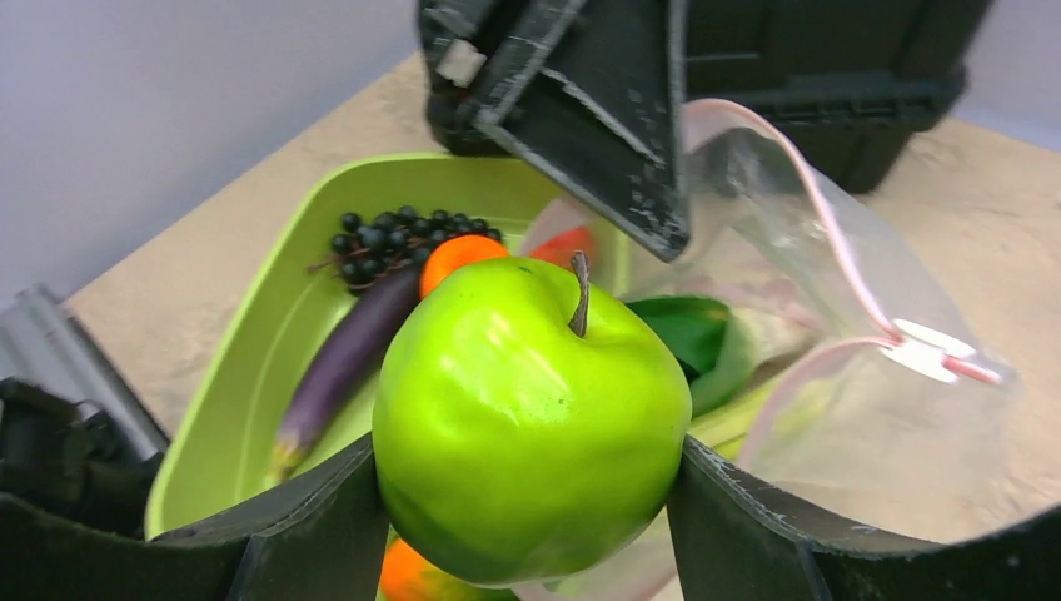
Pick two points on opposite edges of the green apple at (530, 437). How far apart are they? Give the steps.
Physical size: about 6.6 cm
Edge pixels: (414, 311), (627, 542)
Apparent size = sqrt((627 - 414)^2 + (542 - 311)^2) = 314 px
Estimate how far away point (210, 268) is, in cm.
54.0
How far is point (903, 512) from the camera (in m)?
0.36
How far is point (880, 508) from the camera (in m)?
0.36
